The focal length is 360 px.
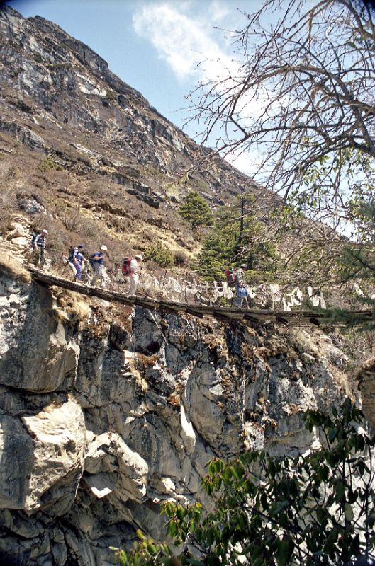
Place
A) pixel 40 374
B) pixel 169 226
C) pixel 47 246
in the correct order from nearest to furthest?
pixel 40 374, pixel 47 246, pixel 169 226

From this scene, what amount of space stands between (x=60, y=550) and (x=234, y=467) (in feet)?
25.8

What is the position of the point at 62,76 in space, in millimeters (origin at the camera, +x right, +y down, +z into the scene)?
(-17601, -29251, 50875)

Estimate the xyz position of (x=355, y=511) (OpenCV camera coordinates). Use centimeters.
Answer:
(607, 827, 1304)

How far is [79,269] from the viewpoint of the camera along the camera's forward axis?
10.0 metres

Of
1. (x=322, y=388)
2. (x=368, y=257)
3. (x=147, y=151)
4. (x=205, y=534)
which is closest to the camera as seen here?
(x=205, y=534)

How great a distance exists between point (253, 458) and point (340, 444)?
2.74ft

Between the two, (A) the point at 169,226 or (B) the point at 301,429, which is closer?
(B) the point at 301,429

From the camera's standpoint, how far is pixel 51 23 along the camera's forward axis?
63875 millimetres

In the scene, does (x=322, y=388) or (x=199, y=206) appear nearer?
(x=322, y=388)

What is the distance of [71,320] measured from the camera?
9109 millimetres

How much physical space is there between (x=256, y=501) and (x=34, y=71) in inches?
2230

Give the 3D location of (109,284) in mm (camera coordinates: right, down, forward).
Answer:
(-2362, 54, 10922)

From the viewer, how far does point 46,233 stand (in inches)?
361

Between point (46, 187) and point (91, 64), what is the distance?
52.0 meters

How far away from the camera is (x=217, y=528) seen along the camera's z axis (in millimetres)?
2857

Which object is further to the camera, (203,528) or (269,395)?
(269,395)

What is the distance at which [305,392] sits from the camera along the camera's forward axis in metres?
13.9

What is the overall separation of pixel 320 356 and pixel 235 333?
14.8 feet

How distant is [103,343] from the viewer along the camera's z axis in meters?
9.84

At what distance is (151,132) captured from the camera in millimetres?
59031

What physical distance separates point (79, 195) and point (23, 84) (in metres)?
30.1

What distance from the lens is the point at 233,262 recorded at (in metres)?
17.3
